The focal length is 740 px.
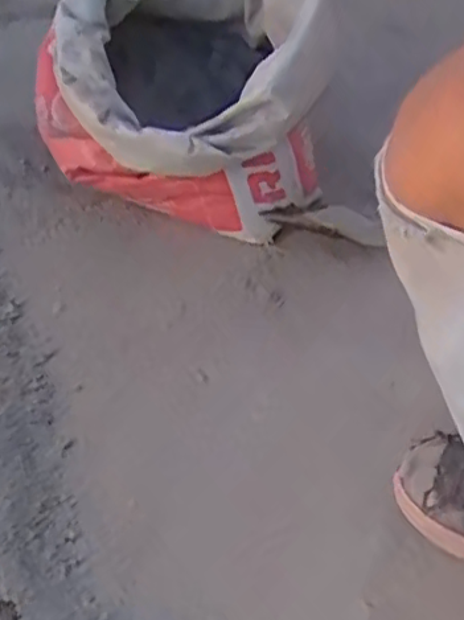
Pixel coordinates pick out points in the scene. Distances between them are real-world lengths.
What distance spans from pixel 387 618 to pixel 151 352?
324mm

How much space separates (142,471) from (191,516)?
0.06m

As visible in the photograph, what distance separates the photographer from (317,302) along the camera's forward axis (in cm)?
78.0

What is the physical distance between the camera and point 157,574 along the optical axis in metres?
0.58

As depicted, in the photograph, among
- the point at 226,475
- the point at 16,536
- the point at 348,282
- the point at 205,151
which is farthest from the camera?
the point at 348,282

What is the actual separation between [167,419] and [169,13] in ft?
1.55

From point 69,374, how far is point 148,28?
408mm

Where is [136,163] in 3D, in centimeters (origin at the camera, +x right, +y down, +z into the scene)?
(-9.3, -14.4, 73.5)

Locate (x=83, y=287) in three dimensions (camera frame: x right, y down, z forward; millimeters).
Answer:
(-153, -23, 772)

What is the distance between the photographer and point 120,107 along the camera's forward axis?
73.3cm

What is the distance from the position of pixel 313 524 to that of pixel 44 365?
29.1cm

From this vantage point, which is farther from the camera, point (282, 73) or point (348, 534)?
point (282, 73)

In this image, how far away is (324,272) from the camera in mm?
791

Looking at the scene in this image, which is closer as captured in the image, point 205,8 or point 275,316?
point 275,316

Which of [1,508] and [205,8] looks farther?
[205,8]

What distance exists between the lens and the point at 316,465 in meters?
0.64

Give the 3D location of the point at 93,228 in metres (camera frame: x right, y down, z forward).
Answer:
(-0.152, -0.090, 0.822)

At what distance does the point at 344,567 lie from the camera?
0.58 meters

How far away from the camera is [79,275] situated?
78.1 centimetres

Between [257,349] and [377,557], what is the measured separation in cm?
24.1

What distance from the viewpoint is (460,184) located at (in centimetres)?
32.8

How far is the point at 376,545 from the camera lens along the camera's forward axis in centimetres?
58.7

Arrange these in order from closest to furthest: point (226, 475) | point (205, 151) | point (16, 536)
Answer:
point (16, 536) → point (226, 475) → point (205, 151)
